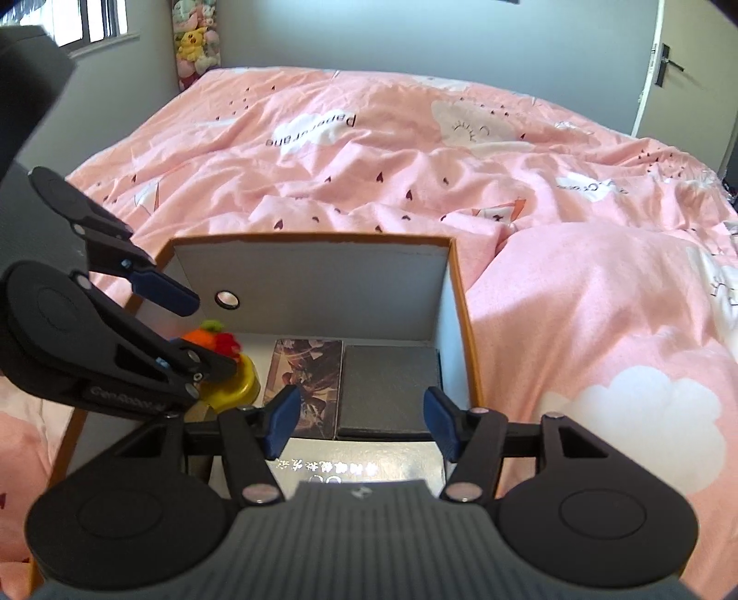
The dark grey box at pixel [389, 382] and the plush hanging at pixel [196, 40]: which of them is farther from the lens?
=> plush hanging
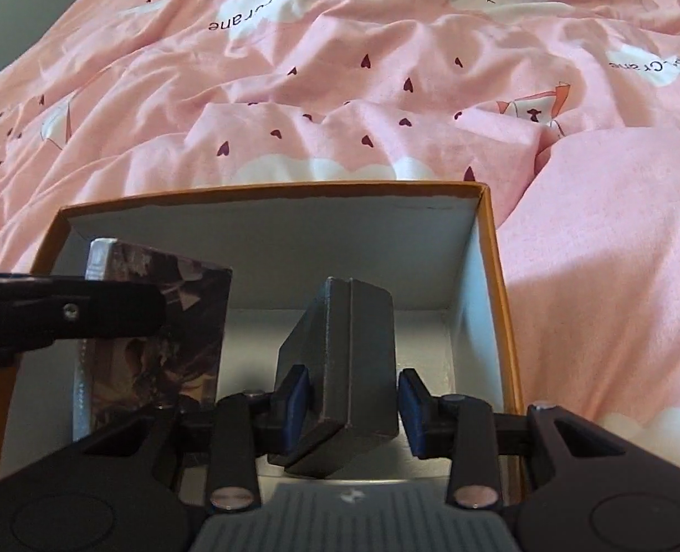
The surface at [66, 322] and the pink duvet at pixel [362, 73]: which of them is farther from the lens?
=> pink duvet at pixel [362, 73]
